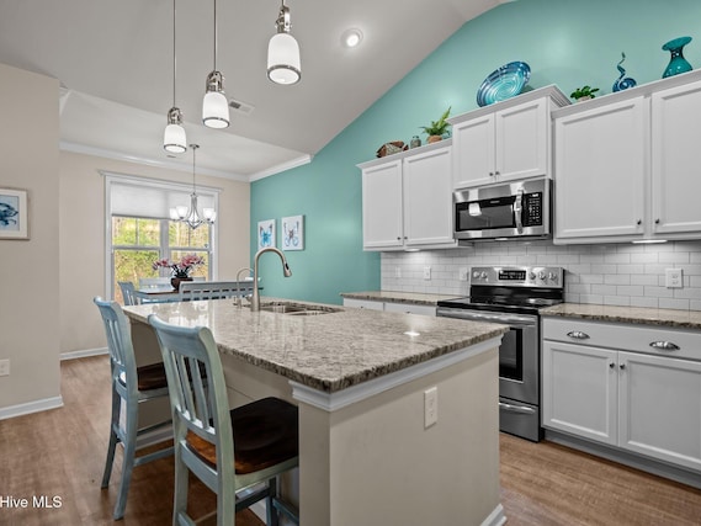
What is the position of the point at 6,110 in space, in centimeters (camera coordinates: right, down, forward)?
(-272, -121, 297)

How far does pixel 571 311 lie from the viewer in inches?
95.1

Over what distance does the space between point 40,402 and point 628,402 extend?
4.25 metres

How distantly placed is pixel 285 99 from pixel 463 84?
177 cm

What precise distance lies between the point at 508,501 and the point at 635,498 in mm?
655

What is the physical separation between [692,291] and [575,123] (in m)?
1.27

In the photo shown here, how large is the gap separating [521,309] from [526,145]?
3.81 ft

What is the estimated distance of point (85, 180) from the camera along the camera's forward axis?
485cm

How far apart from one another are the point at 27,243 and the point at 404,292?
11.0 feet

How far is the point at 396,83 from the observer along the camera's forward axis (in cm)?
410

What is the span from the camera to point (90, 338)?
4873 millimetres

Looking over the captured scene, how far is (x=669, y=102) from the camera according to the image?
221 cm

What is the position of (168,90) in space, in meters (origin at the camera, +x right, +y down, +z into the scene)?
(-1.69, -1.60, 3.52)

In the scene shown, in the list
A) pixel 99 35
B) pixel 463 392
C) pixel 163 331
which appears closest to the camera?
pixel 163 331

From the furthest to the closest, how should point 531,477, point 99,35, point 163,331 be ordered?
point 99,35, point 531,477, point 163,331

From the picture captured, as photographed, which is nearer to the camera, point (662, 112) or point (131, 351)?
point (131, 351)

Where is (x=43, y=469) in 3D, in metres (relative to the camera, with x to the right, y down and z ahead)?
(-1.79, 1.20, 2.19)

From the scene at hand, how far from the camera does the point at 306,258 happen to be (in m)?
5.36

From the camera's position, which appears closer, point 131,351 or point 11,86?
point 131,351

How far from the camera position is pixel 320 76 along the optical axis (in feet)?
12.3

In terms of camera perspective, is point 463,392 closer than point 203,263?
Yes

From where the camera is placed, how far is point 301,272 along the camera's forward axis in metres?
5.45

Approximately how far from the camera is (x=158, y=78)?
3.36 metres
